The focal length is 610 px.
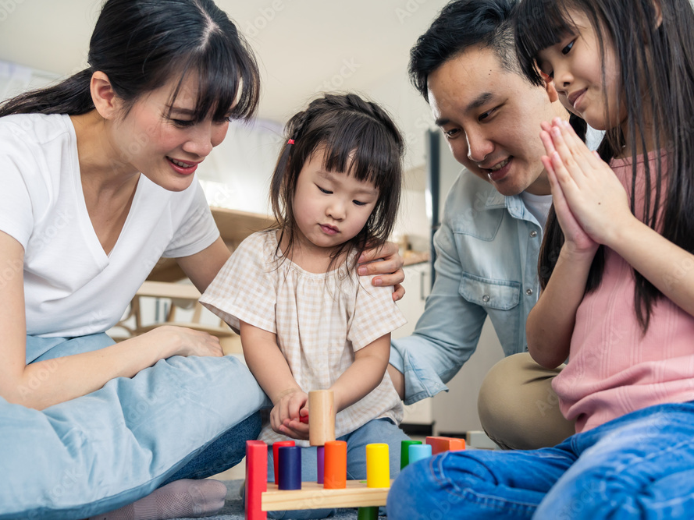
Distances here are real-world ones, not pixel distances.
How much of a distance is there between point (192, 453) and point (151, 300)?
14.1ft

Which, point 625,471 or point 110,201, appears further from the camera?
point 110,201

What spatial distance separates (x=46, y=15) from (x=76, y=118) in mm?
3071

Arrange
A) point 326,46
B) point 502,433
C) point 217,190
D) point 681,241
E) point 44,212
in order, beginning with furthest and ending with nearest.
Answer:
point 217,190 → point 326,46 → point 502,433 → point 44,212 → point 681,241

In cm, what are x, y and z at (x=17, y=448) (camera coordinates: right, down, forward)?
(-38, 22, 70)

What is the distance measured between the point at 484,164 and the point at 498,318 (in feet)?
1.21

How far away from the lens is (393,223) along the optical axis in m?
1.17

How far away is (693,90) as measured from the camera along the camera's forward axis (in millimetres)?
738

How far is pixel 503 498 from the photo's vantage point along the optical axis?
0.61m

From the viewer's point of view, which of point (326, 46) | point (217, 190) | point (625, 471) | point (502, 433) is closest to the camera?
point (625, 471)

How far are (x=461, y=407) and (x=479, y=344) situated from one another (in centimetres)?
31

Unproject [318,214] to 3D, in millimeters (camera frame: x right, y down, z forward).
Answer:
(-49, -79, 1057)

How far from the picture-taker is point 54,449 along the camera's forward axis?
0.71 metres

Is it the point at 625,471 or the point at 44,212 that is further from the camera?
the point at 44,212

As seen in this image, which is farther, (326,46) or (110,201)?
(326,46)

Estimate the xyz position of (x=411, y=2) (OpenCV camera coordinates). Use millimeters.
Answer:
(347, -1396, 3290)

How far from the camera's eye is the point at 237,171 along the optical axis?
5299 millimetres

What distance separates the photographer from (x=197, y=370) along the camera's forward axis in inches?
36.0

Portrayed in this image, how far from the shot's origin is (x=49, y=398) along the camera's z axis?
833mm

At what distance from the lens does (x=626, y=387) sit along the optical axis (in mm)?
670

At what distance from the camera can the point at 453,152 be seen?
4.24 feet

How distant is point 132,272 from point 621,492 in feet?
2.93

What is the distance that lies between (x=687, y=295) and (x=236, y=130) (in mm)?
4911
